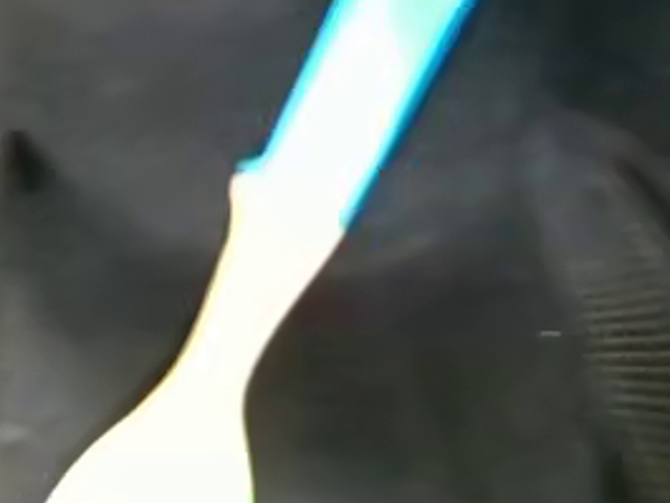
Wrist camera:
Input: depth from camera for the spot at pixel column 375, row 269
(A) 5.2 inches
(B) 1.0 inches
(C) 1.7 inches
(D) 3.0 inches
Output: A
Input: What's the depth of the spot at pixel column 572, row 94 in this frame?
(A) 8.1 inches
(B) 4.8 inches
Output: B
Input: closer to camera: the spot at pixel column 527, row 486 or the spot at pixel column 524, row 74?
(A) the spot at pixel column 527, row 486
(B) the spot at pixel column 524, row 74
Output: B
Input: Give me the depth of the spot at pixel column 345, row 206.
(A) 7.8 inches
(B) 4.9 inches
Output: B
Input: Depth estimate for the spot at pixel column 537, row 299, please.
(A) 5.5 inches
(B) 1.9 inches
(C) 9.4 inches
(D) 3.2 inches
Output: A
